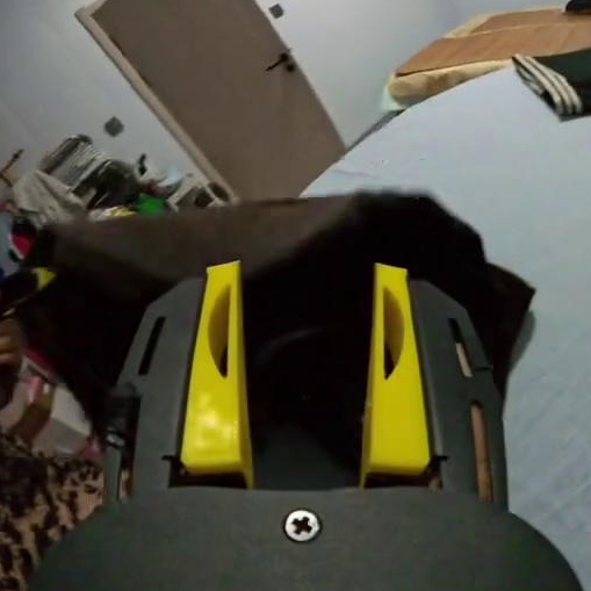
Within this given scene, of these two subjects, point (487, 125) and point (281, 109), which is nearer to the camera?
point (487, 125)

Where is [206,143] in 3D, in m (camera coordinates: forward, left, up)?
(2.035, 0.617, 1.029)

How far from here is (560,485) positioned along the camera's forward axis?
0.176m

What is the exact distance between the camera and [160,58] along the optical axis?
1661 mm

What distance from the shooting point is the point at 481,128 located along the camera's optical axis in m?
0.545

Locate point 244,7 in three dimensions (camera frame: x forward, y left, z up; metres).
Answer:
(1.483, 0.325, 1.714)

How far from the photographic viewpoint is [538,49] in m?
1.067

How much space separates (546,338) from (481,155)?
1.267 feet

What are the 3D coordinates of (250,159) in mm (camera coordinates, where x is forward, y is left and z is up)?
(2112, 316, 928)

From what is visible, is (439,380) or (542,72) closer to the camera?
(439,380)

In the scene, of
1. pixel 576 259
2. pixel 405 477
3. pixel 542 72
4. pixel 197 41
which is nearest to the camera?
pixel 405 477

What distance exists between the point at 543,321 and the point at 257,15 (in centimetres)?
217.1

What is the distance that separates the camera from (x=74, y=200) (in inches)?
56.41

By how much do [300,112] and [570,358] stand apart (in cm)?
211.2

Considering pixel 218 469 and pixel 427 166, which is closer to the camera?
pixel 218 469

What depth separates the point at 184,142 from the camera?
2.013 meters

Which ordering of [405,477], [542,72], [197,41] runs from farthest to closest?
[197,41], [542,72], [405,477]

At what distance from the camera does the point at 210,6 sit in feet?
4.793

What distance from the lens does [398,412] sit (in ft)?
0.231

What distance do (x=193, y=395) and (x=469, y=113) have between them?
2.627 ft

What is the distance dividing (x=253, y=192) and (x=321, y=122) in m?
0.678

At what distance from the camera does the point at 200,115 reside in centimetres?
191.4

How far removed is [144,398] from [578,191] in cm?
51.8
